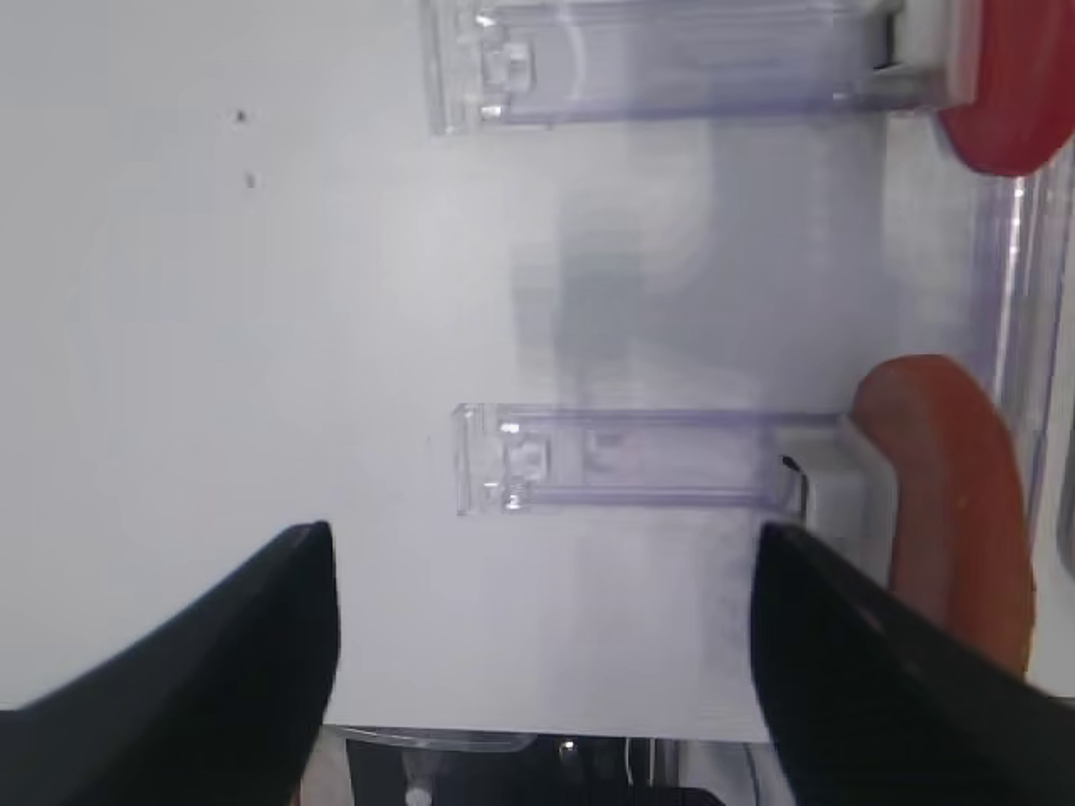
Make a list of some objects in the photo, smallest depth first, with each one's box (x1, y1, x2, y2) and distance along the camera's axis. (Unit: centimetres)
- orange plastic object: [852, 356, 1035, 675]; 18.3 cm
- red plastic object: [939, 0, 1075, 176]; 18.7 cm

